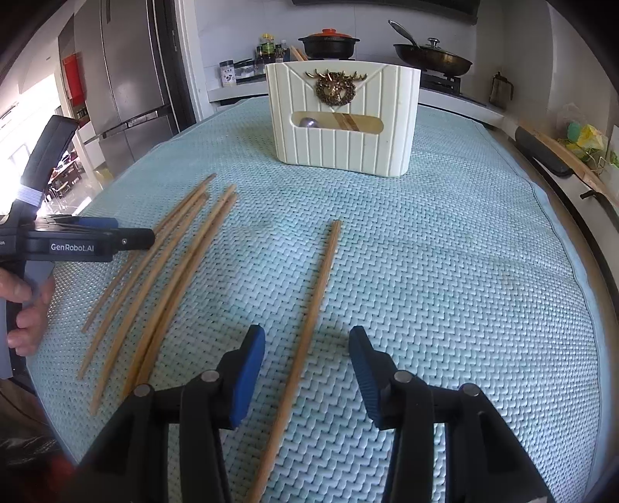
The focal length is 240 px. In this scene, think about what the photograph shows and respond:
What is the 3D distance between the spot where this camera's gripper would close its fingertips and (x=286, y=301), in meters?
0.027

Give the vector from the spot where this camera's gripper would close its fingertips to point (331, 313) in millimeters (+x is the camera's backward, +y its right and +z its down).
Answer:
(-10, 14, -9)

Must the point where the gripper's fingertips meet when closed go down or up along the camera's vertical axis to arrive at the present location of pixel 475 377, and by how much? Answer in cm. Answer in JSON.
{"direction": "down", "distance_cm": 2.8}

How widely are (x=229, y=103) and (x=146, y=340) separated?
905 millimetres

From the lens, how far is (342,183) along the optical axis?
0.731 feet

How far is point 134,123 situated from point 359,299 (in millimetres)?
1304

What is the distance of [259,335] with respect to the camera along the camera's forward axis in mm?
109

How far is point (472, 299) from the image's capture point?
0.136 metres

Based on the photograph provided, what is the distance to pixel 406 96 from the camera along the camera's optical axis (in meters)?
0.163

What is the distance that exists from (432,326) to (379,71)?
0.699ft

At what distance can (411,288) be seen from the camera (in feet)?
0.482

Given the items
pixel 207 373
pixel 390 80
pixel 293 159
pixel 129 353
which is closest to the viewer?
pixel 207 373

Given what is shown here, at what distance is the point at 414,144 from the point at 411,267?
26.6 centimetres

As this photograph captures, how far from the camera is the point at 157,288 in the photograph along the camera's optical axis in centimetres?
15.7

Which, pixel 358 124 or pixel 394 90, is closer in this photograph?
pixel 394 90

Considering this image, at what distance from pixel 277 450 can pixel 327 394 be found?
1.56 inches

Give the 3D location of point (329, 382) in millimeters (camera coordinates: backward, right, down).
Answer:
(-112, 12, 59)

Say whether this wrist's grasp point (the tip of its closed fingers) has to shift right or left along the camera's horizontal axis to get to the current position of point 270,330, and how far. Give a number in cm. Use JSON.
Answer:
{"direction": "left", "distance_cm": 2.2}

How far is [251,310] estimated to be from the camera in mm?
143

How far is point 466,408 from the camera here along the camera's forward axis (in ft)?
0.178

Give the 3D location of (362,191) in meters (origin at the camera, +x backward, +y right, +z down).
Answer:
(-0.213, 0.053, -0.072)

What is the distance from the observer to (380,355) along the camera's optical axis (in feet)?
0.298

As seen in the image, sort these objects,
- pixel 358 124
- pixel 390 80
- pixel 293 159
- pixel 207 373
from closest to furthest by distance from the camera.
pixel 207 373 → pixel 390 80 → pixel 358 124 → pixel 293 159

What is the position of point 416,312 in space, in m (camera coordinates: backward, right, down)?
(-0.135, 0.069, 0.027)

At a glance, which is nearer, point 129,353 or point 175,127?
point 129,353

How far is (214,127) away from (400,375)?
1.849ft

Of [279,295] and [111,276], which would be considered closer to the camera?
[279,295]
